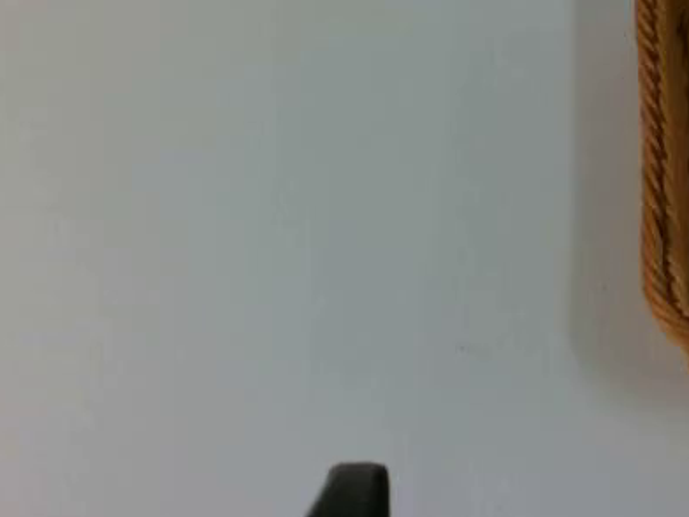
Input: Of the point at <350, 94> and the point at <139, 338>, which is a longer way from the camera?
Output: The point at <350, 94>
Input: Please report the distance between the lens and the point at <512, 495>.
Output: 42.0 centimetres
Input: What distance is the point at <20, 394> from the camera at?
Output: 46.7 centimetres
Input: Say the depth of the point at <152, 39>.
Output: 60.5 centimetres
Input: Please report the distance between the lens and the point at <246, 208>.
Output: 52.2 centimetres
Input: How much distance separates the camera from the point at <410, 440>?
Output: 43.9 centimetres
